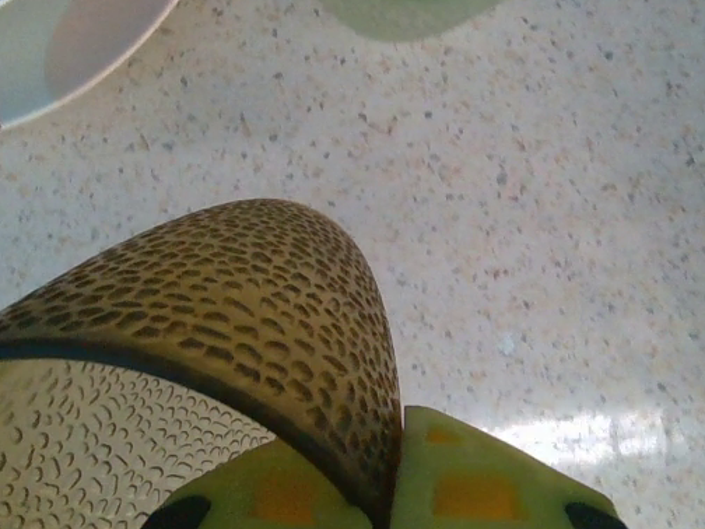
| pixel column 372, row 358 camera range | 0.091 meters |
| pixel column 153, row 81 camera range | 0.209 meters |
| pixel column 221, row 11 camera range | 0.203 meters |
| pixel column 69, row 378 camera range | 0.111 meters |
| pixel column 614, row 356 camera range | 0.231 meters |
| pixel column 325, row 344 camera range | 0.081 meters |
